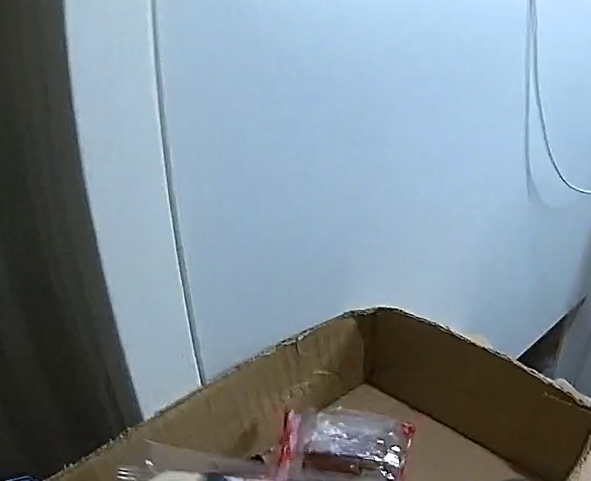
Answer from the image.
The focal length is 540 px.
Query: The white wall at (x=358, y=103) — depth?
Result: About 299 mm
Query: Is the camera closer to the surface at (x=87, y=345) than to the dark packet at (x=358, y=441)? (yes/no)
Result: No
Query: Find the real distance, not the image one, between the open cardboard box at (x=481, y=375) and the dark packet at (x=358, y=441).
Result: About 83 mm
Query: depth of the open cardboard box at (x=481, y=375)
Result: About 279 mm
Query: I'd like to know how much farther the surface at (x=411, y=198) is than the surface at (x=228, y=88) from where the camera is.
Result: About 120 mm
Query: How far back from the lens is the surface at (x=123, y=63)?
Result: About 195 mm
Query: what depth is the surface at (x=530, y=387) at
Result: About 255 mm
